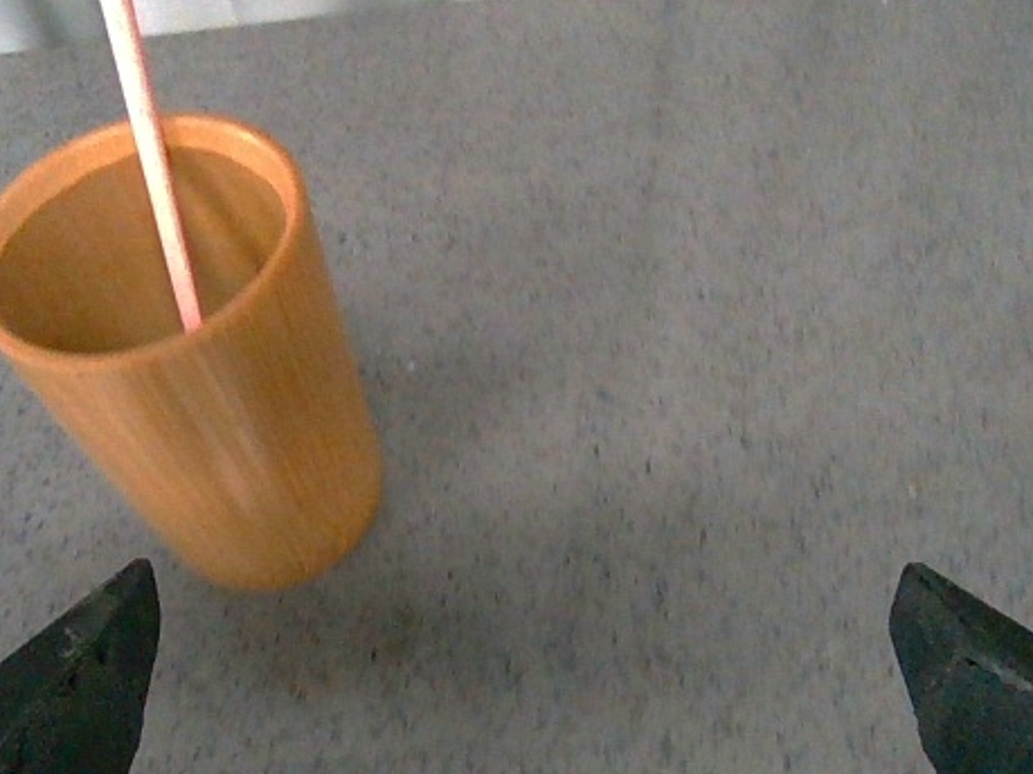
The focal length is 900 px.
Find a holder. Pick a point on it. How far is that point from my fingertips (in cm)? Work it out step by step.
Where the fingertips would meet: at (504, 586), depth: about 10.0 cm
Holder: at (181, 363), depth: about 18.8 cm
Ahead = object depth - fingertip depth = 18.8 - 10.0 = 8.8 cm
Right of the fingertips: about -6.1 cm
Down from the fingertips: about -2.7 cm
Distance = sqrt(ahead^2 + right^2 + down^2) = sqrt(8.8^2 + (-6.1)^2 + (-2.7)^2) = 11.0 cm
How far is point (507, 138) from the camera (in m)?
0.407
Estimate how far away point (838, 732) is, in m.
0.245
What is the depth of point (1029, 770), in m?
0.079
